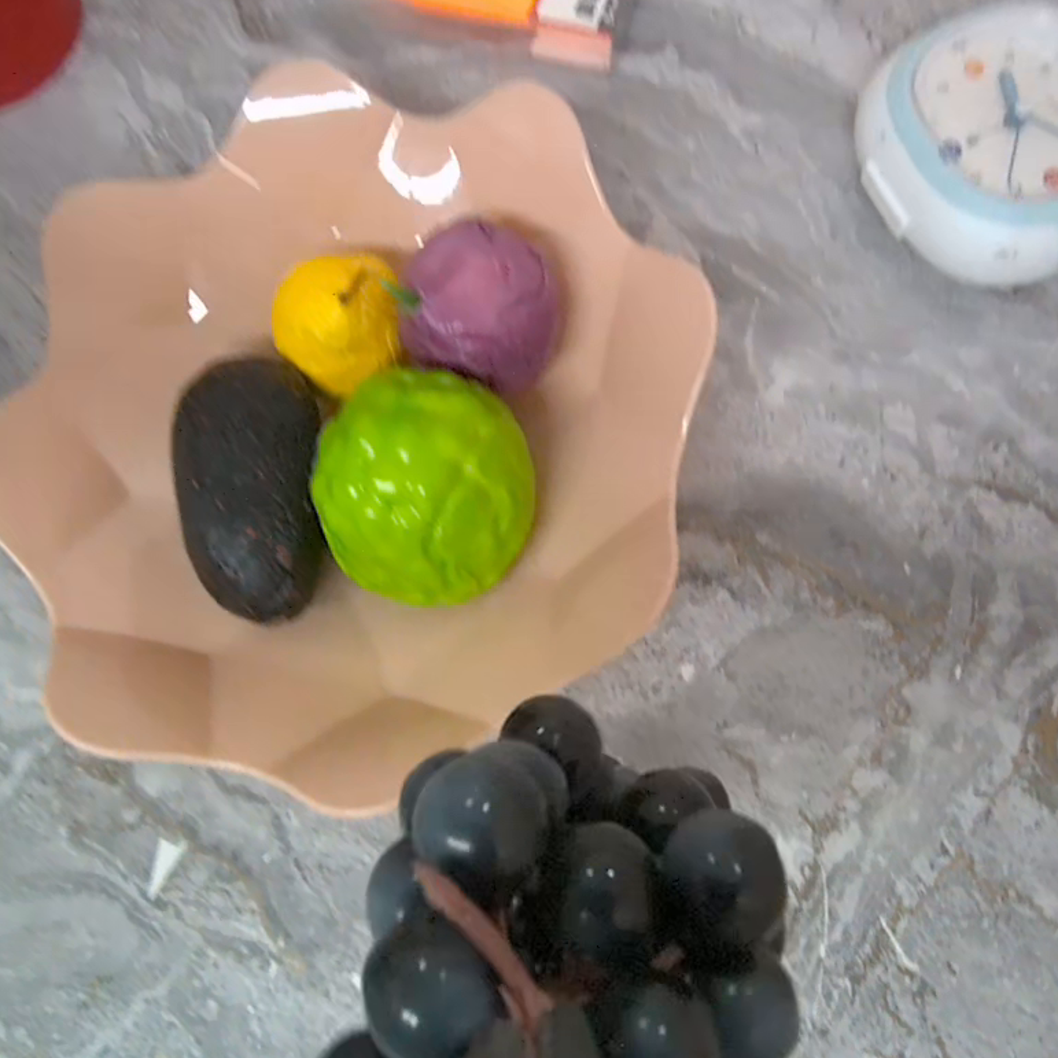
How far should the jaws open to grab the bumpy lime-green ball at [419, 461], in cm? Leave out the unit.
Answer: 7.1
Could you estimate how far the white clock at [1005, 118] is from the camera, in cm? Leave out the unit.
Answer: 34.5
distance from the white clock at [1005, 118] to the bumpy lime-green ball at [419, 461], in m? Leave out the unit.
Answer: 0.255
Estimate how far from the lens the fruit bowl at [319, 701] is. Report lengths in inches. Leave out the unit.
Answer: 12.1
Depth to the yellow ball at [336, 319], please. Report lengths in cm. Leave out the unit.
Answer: 32.4
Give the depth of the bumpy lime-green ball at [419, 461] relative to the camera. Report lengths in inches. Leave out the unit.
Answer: 11.1
